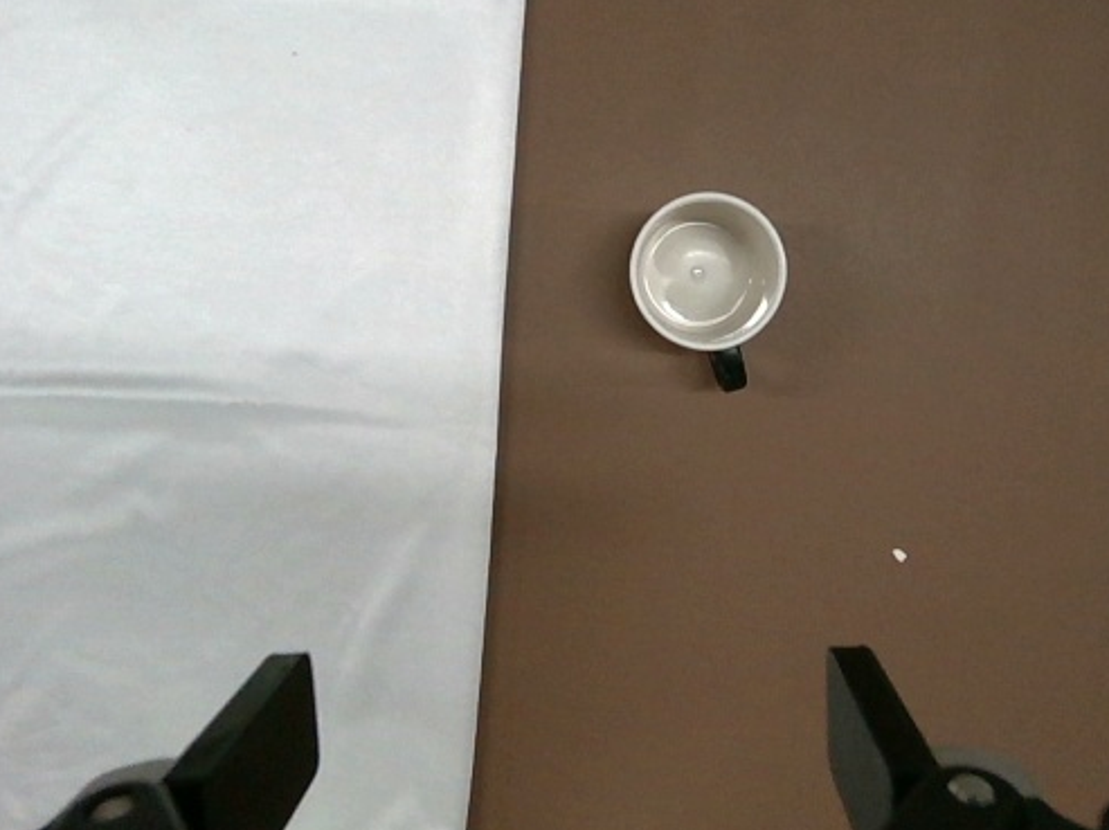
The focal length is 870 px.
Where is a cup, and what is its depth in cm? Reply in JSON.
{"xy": [707, 257], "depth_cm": 60.6}
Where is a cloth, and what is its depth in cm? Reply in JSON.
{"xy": [212, 156], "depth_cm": 60.4}
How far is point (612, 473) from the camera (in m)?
0.617
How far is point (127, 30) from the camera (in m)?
0.599
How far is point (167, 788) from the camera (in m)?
0.113
